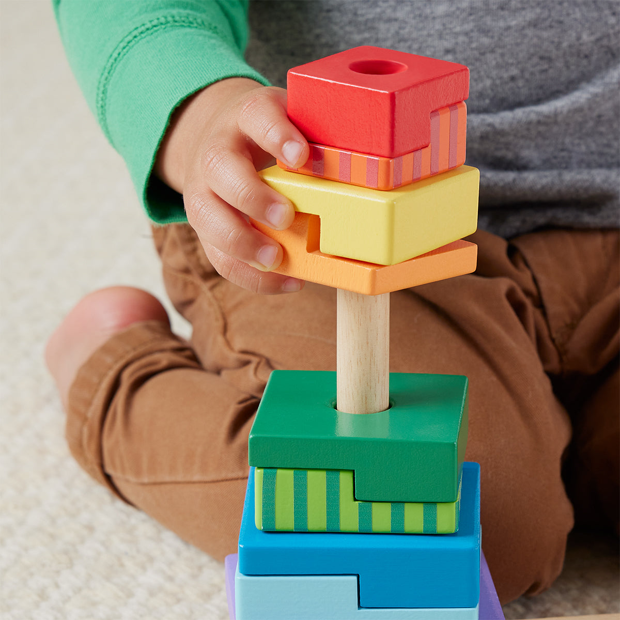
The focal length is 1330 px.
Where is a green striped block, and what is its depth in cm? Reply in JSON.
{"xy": [340, 506], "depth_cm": 36.8}
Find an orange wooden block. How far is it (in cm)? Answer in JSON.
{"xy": [358, 269], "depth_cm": 34.8}
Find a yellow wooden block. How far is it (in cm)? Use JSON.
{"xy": [384, 214], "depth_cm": 34.0}
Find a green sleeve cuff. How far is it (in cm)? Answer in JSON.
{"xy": [158, 97], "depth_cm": 46.2}
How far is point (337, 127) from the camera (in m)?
0.349
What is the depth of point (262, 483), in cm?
36.6
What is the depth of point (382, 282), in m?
0.349
